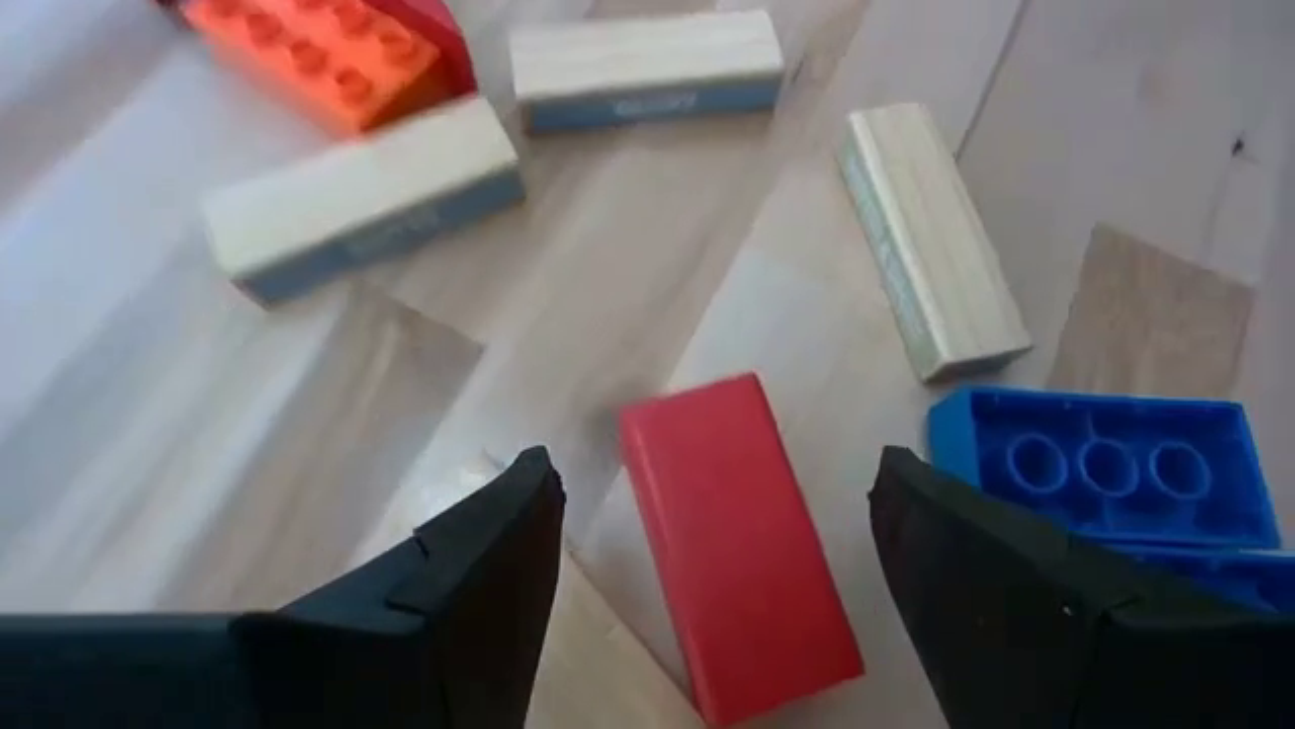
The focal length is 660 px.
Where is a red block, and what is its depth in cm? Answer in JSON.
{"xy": [733, 545], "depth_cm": 11.9}
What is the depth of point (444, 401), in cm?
15.8
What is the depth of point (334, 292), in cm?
16.6
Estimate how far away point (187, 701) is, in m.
0.037
